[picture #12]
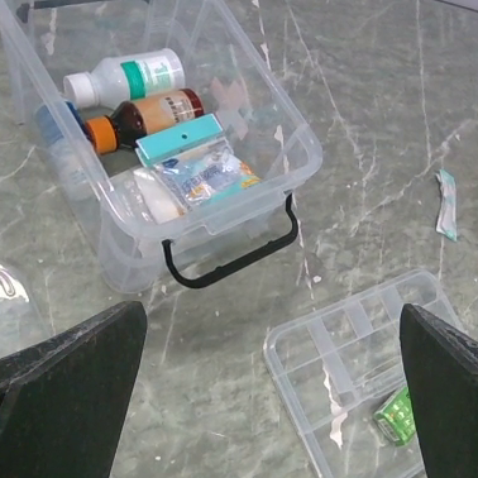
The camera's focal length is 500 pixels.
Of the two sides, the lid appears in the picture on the left.
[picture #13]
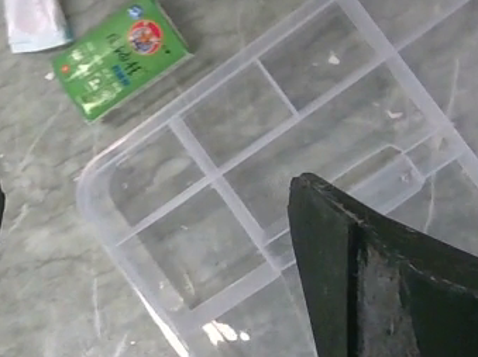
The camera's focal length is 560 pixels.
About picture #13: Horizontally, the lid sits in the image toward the right.
